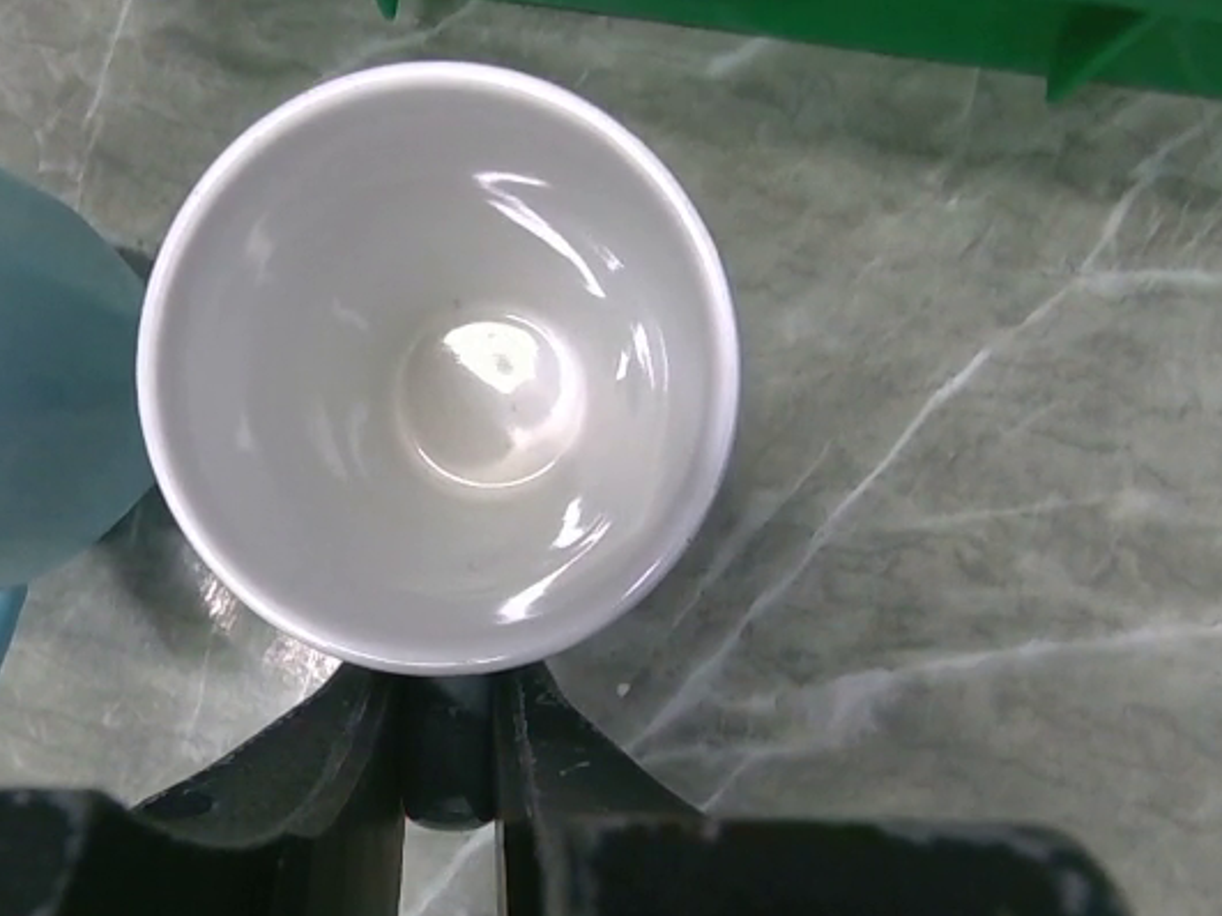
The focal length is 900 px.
What's the minimum gripper opening that fits around the white cup? roughly 6.8 cm
Where along the depth axis is the green crate, counting from the camera? roughly 15.6 cm
What's the depth of the white cup in this frame? roughly 14.4 cm
